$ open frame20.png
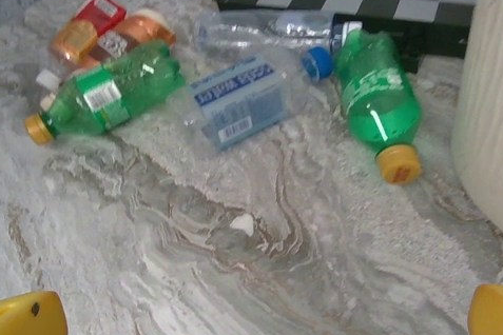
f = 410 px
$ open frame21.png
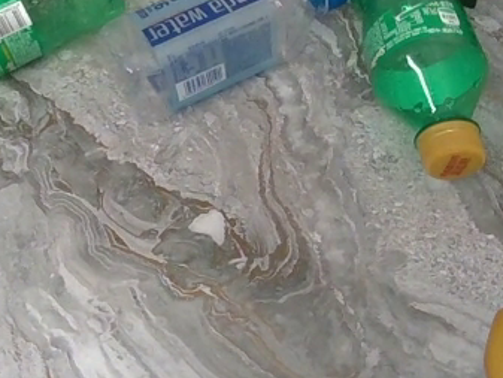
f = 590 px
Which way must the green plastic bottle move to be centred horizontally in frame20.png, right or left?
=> Right.
